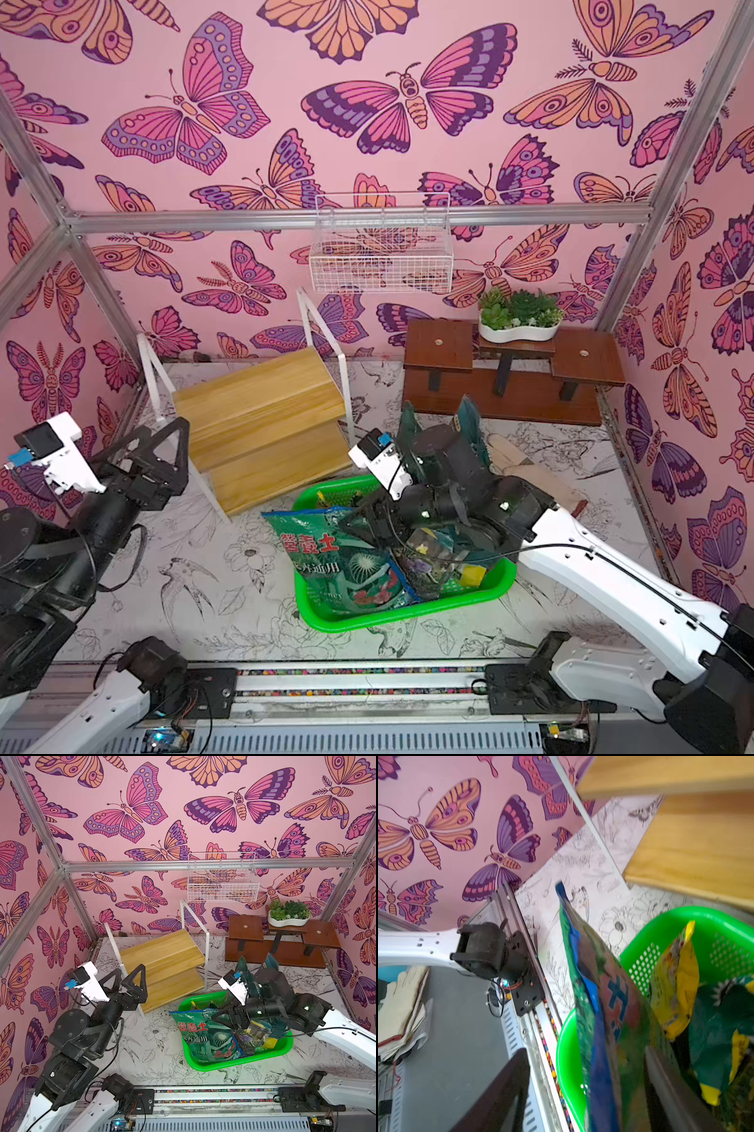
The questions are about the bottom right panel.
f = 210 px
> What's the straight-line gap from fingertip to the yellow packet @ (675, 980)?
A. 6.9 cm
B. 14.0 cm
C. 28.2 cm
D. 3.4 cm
B.
